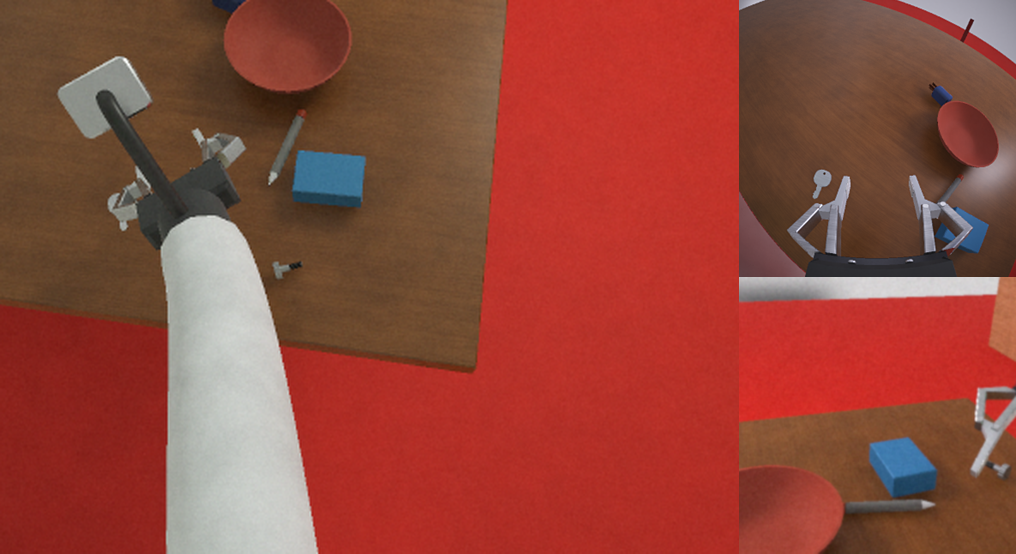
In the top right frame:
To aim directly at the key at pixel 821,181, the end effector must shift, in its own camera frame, down.
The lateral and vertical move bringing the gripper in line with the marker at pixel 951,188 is 0.12 metres right and 0.08 metres down.
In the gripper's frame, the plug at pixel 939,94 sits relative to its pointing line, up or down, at 0.05 metres up.
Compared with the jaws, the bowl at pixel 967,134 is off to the right.
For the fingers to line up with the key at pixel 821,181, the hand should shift 0.09 metres left.
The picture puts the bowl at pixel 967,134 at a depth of 0.32 metres.
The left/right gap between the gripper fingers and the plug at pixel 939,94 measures 0.14 metres right.
